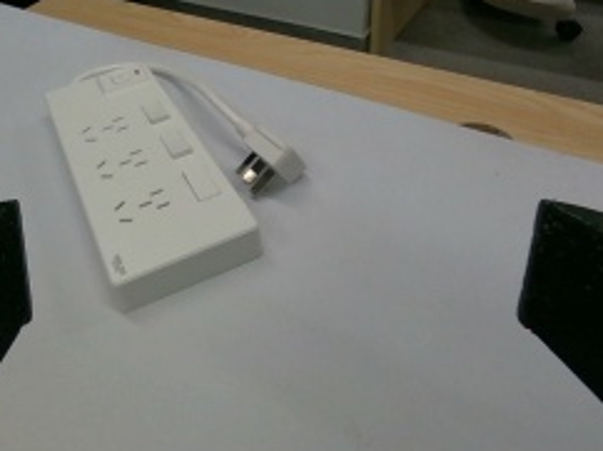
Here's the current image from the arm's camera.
Q: Tell me the width of the power strip in the real world. Reply in plain English.
A: The true width of the power strip is 8.3 cm.
Q: Could you estimate how far the plug is from the camera? Reply in plain English.
A: Along the camera's viewing axis, the plug is 32.8 cm out.
